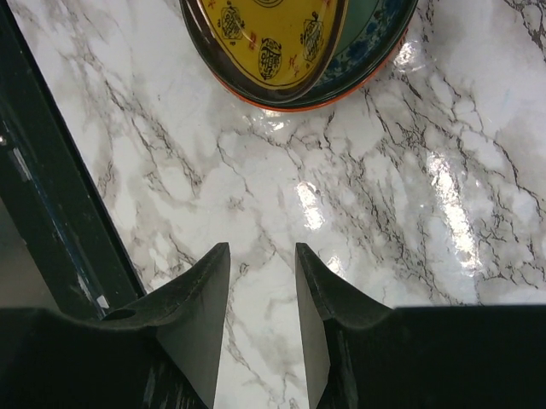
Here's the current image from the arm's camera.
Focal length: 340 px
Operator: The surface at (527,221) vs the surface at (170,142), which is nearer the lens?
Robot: the surface at (527,221)
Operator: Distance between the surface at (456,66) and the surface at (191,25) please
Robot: roughly 17.6 centimeters
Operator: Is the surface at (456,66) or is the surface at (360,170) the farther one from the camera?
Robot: the surface at (360,170)
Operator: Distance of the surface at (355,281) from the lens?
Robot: roughly 27.8 centimeters
